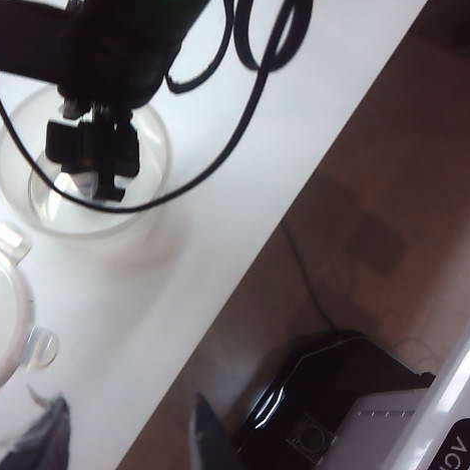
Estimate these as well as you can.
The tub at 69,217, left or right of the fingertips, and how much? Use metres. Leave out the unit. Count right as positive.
-0.101

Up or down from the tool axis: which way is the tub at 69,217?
down

